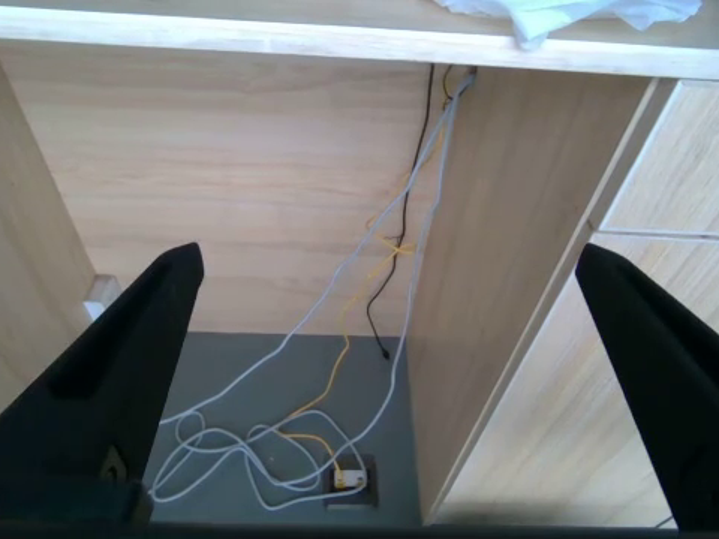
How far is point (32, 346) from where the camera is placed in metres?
0.895

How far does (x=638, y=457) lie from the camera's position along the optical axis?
28.45 inches

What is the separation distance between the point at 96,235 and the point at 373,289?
59.5 centimetres

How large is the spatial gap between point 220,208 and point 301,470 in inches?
22.18

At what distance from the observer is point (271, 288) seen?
3.775 feet

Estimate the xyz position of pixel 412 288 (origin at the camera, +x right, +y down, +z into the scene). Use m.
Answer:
(0.120, 0.044, 1.138)

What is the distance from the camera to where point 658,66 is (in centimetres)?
30.9

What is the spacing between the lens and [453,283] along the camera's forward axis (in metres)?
0.822

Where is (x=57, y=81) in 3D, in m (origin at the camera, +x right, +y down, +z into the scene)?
(-0.483, -0.301, 0.818)

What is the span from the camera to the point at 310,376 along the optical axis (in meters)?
1.187

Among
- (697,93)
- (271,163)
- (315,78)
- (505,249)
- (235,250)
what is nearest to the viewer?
(697,93)

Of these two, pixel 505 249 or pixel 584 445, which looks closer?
pixel 505 249

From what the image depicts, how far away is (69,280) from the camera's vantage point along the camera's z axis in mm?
1007

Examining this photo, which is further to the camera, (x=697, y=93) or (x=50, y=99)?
(x=50, y=99)

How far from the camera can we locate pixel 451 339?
823 mm

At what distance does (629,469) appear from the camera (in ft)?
2.448

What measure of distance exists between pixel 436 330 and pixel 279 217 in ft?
1.240

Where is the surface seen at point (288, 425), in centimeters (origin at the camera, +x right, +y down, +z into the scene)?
(-15.6, 34.6, 111.0)

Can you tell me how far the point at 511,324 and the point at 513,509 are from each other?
0.460 m

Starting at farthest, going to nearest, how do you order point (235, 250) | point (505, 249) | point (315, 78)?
point (235, 250)
point (315, 78)
point (505, 249)

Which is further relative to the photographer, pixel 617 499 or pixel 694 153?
pixel 617 499

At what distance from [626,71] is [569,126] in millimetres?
146

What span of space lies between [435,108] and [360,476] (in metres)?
0.737
